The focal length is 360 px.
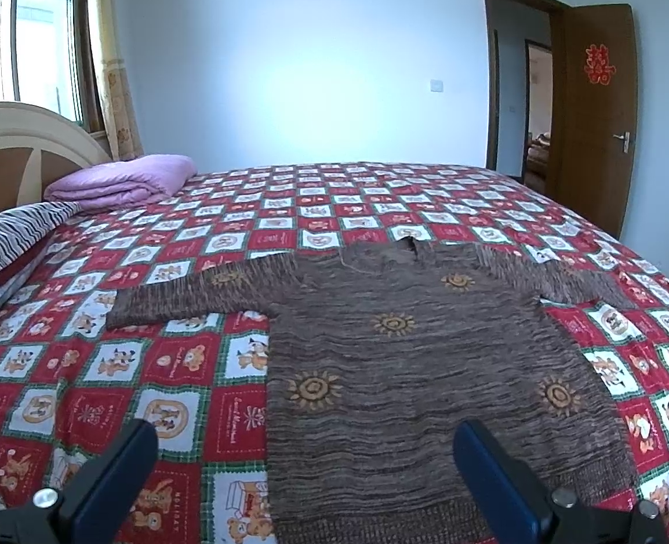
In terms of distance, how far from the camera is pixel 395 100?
2.24 meters

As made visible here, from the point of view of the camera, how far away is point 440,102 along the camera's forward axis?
226.8cm

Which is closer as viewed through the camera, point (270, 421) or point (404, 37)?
point (270, 421)

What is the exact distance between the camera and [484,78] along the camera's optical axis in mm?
2193

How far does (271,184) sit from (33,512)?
3.947ft

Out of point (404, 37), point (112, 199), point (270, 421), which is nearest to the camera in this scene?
point (270, 421)

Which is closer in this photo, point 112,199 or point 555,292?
point 555,292

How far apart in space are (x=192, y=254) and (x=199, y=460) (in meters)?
0.47

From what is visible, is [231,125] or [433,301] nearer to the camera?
[433,301]

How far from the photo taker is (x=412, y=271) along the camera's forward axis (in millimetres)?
568

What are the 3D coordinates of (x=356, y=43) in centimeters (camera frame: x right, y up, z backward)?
(18.5, 155.8, -204.8)

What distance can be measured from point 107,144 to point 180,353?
1.67 meters

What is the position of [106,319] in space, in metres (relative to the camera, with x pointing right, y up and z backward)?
(-0.338, -0.061, -0.446)

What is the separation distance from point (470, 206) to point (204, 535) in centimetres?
97.1

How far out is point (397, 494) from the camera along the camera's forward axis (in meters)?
0.24

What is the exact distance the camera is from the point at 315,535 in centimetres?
21.4

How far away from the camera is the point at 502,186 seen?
1180mm

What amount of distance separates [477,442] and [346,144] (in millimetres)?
2435

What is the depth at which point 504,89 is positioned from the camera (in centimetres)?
361.3

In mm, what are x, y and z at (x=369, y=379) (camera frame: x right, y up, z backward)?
(38, -111, -355)

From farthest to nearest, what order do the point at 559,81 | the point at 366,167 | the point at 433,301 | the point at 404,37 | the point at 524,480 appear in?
the point at 559,81 → the point at 404,37 → the point at 366,167 → the point at 433,301 → the point at 524,480

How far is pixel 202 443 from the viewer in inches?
11.03

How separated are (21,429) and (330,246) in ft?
1.97
